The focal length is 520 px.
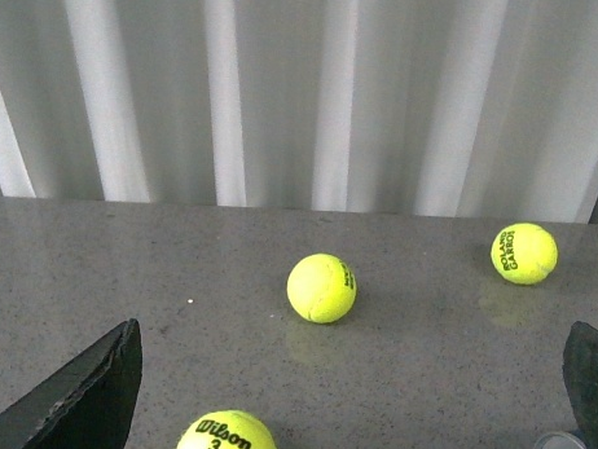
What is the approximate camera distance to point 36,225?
2.104 ft

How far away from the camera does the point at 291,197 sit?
29.01 inches

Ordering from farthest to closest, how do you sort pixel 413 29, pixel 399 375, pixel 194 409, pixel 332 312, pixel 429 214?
pixel 429 214
pixel 413 29
pixel 332 312
pixel 399 375
pixel 194 409

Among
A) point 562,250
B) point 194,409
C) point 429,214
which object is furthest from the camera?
point 429,214

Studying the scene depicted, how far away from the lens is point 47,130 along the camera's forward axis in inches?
26.67

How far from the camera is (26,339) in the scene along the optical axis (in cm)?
47.0

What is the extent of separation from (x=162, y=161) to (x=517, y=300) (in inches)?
18.81

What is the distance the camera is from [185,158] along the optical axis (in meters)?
0.716

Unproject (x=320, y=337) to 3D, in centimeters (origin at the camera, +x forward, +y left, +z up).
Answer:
(49.3, -2.0, -10.8)

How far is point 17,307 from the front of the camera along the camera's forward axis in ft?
1.666

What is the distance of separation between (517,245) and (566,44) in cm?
25.9

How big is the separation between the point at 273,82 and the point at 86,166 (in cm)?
29.3

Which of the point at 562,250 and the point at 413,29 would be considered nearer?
the point at 413,29

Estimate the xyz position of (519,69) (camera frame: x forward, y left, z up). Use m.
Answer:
(0.630, -0.270, 0.190)

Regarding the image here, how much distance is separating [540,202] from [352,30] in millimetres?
366

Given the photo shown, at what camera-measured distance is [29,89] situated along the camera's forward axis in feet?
2.098

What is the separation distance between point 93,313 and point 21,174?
0.287 metres

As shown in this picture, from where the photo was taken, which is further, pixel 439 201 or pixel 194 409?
pixel 439 201

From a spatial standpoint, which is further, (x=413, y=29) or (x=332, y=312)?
(x=413, y=29)

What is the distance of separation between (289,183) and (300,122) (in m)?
0.093

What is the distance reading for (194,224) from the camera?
0.663 metres

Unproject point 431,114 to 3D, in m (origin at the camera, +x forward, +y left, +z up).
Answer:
(0.658, -0.169, 0.140)

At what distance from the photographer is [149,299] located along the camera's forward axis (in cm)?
52.8
